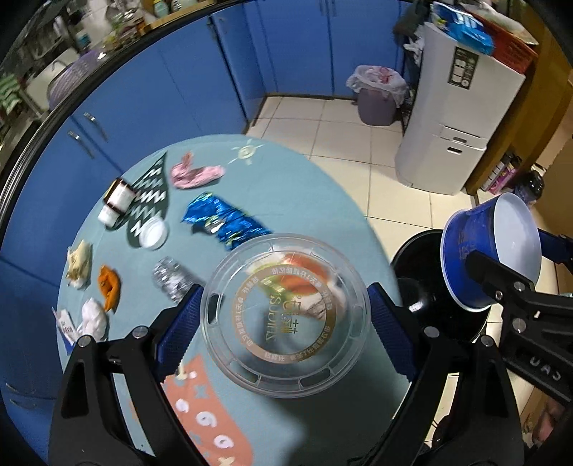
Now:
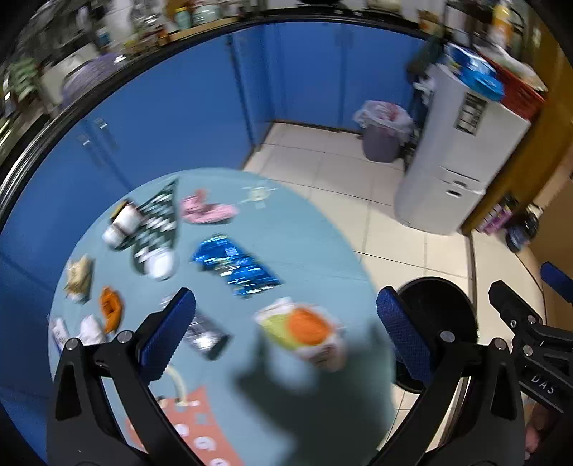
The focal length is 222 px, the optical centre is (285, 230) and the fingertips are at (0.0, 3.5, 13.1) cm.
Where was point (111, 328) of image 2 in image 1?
[110, 306]
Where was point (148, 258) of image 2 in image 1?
[142, 230]
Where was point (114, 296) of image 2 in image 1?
[112, 274]
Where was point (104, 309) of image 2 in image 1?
[103, 288]
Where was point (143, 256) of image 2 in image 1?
[137, 230]
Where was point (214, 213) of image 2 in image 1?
[202, 175]
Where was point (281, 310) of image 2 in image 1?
[273, 258]
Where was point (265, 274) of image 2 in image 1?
[255, 225]
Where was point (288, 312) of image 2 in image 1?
[281, 259]
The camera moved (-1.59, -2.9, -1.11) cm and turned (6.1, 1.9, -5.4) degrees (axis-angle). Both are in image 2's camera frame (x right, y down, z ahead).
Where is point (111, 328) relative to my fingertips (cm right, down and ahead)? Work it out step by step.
In image 1: (110, 306)
Lens distortion: significant, but it mostly cancels in the depth
Without the rotation = (110, 306) rotated by (-6.1, -1.9, 5.4) degrees = (82, 317)
Parallax in x = 82 − 111 = -29 px
Pixels from centre = 82 − 285 = -203 px
Depth = (focal length × move right − pixels from centre × move ahead) ÷ parallax = (222 × (-1.59) − (-203) × (-1.11)) ÷ (-29) = (-352.98 − 225.33) ÷ (-29) = -578.31 ÷ (-29) = 19.9 cm
Right of the camera ≈ -22.7 cm
Down from the camera ≈ 12.8 cm
Offset = (right, down, depth) − fingertips = (-22.7, 12.8, 19.9) − (0.0, 3.5, 13.1) = (-22.7, 9.3, 6.8) cm
Between the fingers? no
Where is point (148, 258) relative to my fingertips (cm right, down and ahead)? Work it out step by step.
In image 1: (142, 230)
Lens distortion: too large to triangulate
Depth ≈ 25.7 cm
Right of the camera ≈ -18.6 cm
Down from the camera ≈ 3.8 cm
Offset = (right, down, depth) − fingertips = (-18.6, 3.8, 25.7) − (0.0, 3.5, 13.1) = (-18.6, 0.3, 12.6) cm
Between the fingers? no
